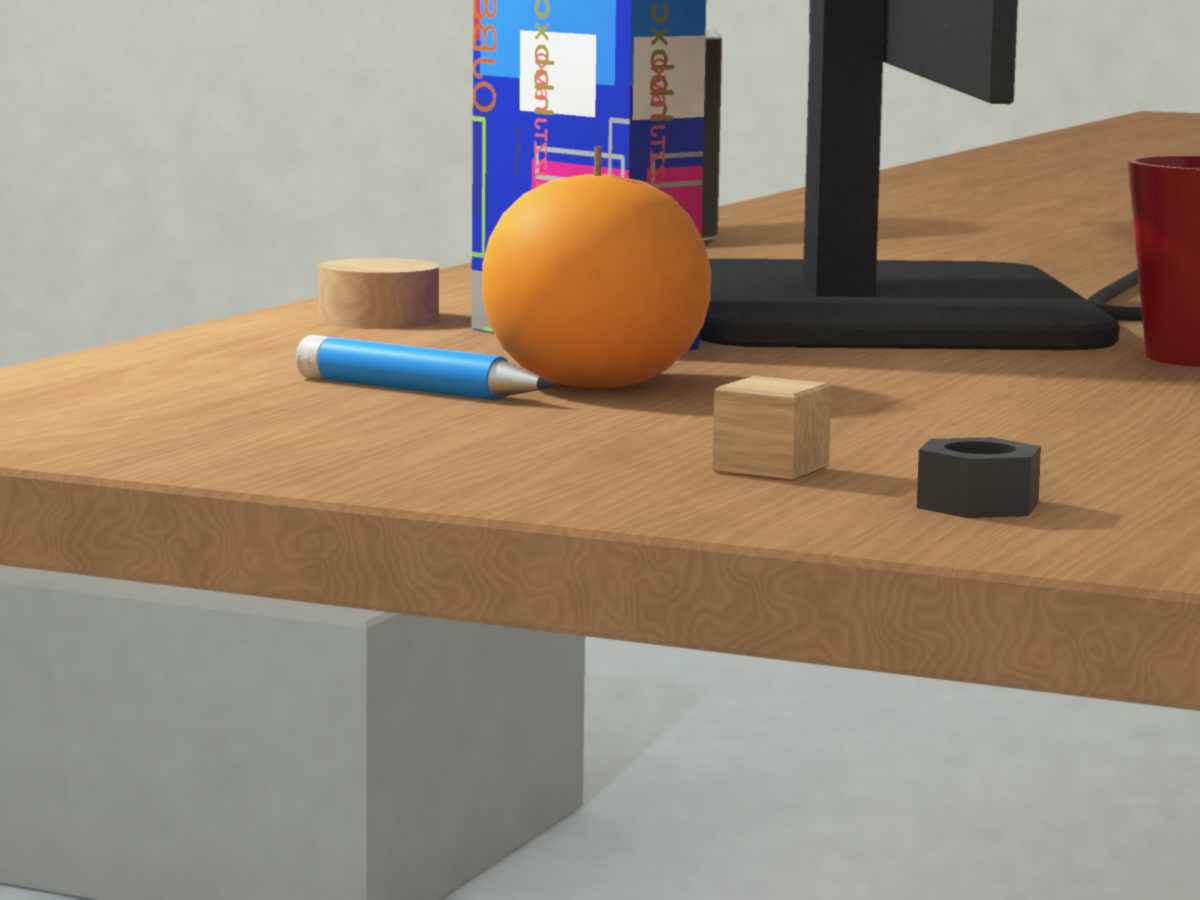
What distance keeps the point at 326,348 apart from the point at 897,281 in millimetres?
331

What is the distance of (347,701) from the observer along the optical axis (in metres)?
2.25

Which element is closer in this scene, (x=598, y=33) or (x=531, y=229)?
(x=531, y=229)

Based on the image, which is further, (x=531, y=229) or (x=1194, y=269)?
(x=1194, y=269)

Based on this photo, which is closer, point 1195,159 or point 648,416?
point 648,416

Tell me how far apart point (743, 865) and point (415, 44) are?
1600mm

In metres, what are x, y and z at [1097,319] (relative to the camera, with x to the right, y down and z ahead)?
(0.198, -0.052, 1.160)

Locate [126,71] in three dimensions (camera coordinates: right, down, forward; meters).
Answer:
(-0.608, -0.486, 3.744)

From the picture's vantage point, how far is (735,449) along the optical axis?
0.87 metres

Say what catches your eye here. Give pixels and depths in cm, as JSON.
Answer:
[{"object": "cylinder", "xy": [378, 293], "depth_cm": 117.2}, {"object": "monitor", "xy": [849, 204], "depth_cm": 121.2}]

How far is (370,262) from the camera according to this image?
120.4 centimetres

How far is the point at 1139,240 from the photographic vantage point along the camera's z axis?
111.5cm

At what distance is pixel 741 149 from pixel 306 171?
57.3 cm

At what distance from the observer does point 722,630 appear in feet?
2.57

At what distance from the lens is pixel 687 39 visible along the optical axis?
110.4cm

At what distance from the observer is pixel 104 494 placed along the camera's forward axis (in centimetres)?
85.6

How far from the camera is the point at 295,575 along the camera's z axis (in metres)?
0.83

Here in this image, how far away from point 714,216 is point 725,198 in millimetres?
2386
